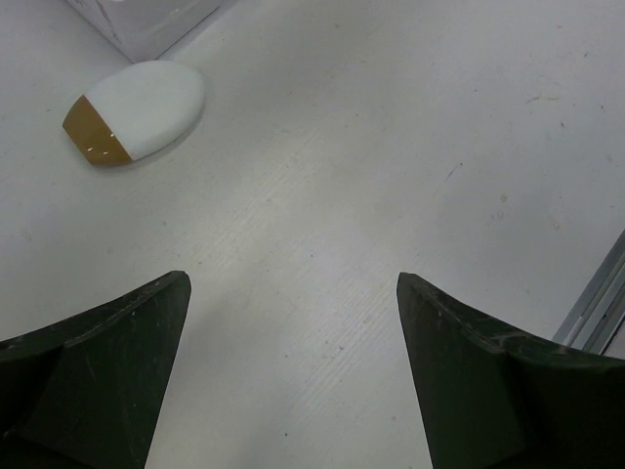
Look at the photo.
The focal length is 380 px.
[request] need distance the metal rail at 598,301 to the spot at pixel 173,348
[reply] Around 361 millimeters.
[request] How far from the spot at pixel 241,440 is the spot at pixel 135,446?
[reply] Looks like 178 millimeters.
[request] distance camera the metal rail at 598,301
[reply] I'd say 331 millimeters.
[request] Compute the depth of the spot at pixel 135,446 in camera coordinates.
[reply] Approximately 106 millimeters.
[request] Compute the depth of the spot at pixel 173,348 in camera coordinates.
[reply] It's 135 millimeters away.
